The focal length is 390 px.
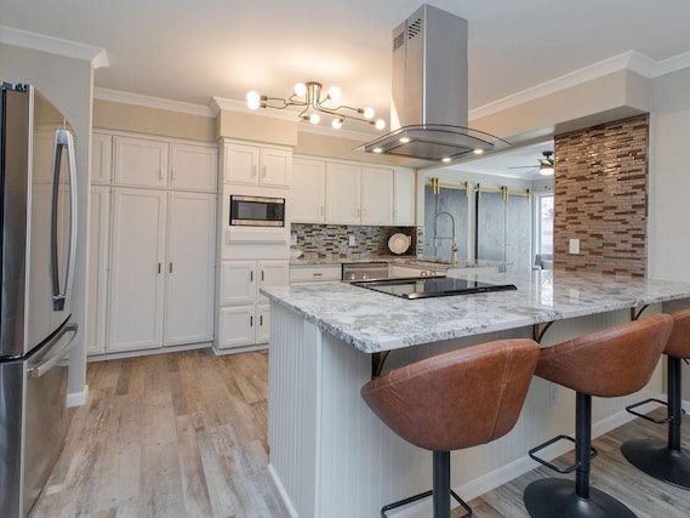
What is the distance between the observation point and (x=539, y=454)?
207cm

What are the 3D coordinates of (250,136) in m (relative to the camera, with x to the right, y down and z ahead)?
(-0.96, -1.24, 3.93)

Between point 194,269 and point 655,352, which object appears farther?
point 194,269

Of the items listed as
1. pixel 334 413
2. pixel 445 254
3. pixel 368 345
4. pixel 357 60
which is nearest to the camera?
pixel 368 345

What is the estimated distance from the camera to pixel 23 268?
150cm

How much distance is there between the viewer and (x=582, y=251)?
10.8 feet

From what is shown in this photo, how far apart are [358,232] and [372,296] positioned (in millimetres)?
3464

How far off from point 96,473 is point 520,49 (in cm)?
360

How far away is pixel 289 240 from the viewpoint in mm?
4215

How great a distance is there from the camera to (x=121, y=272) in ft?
12.1

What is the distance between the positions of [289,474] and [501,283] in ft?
5.17

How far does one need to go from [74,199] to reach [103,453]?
1.38m

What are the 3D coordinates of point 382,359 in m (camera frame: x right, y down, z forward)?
(0.15, 0.39, 1.51)

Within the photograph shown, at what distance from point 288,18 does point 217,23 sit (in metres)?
0.46

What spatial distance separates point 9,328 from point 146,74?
2555mm

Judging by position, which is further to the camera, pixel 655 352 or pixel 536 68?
pixel 536 68

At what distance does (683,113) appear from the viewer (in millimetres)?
2694

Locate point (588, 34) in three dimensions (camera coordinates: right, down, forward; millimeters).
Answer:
(1553, -1428, 2432)

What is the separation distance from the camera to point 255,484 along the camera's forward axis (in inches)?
74.7

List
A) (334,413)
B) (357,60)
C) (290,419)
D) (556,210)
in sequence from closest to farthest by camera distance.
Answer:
(334,413)
(290,419)
(357,60)
(556,210)

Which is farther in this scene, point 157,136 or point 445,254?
point 445,254

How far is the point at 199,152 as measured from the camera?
13.1 feet

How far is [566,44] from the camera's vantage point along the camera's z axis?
255cm
